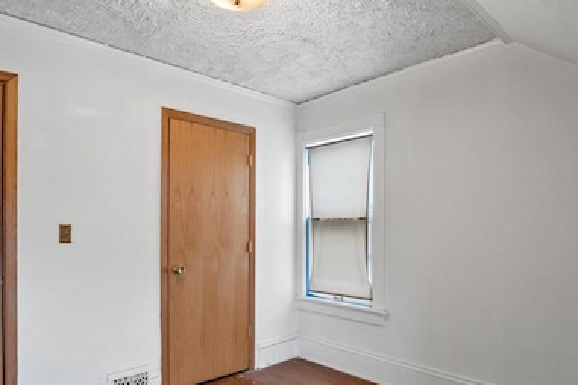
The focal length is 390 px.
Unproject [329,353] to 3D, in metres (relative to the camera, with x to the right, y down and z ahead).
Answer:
(0.36, 1.49, 3.51)

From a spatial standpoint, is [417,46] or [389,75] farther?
[389,75]

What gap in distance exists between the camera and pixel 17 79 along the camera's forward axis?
2.31m

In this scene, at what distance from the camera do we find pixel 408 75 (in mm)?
3205

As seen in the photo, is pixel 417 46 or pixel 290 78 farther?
pixel 290 78

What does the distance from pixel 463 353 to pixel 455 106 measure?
176cm

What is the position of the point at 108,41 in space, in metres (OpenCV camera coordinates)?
(-1.22, -1.00, 2.64)

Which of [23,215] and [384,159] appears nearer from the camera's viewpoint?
[23,215]

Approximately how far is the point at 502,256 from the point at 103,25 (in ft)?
9.65

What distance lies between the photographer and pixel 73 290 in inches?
95.1

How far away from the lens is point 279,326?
3685mm

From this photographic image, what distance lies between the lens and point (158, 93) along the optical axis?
2958mm

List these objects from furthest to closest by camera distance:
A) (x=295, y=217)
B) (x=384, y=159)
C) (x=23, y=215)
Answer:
(x=295, y=217), (x=384, y=159), (x=23, y=215)

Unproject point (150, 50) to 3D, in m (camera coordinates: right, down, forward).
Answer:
(-0.99, -0.99, 2.79)

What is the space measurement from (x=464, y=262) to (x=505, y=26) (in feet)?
4.93

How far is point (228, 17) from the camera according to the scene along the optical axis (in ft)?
7.77

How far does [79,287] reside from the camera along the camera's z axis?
244 centimetres

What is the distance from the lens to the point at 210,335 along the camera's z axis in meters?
3.12

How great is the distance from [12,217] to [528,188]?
317 cm

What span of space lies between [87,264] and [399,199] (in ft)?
7.72

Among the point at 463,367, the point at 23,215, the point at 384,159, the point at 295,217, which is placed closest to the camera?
the point at 23,215

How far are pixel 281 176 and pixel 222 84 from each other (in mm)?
1024

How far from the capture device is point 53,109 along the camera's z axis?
2436 millimetres
